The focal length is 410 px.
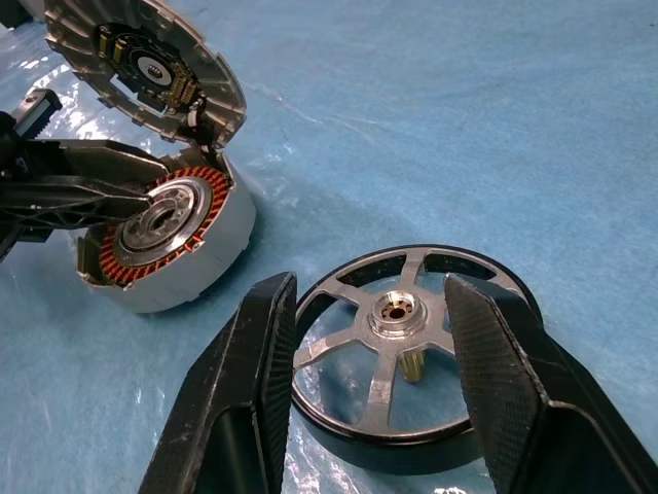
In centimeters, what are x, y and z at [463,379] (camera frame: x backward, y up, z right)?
(-9.9, -3.2, 3.4)

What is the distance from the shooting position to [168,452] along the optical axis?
58 millimetres

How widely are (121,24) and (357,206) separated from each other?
0.418ft

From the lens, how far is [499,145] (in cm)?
20.2

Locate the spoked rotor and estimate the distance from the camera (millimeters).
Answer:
(405,345), 127 millimeters

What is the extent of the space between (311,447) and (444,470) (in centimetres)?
4.8

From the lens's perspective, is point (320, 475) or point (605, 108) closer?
point (320, 475)

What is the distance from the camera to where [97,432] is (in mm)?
175

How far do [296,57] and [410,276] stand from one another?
0.834ft

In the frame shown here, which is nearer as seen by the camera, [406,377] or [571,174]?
[406,377]

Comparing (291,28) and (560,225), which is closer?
(560,225)

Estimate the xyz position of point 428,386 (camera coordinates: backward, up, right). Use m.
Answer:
(-0.140, -0.048, 0.036)

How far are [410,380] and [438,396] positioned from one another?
1.0cm

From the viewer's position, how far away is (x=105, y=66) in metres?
0.181

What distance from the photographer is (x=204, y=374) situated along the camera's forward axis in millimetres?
68

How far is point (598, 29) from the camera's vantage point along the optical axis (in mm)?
230

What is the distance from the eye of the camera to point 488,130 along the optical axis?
211 millimetres

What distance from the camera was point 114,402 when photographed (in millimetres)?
182
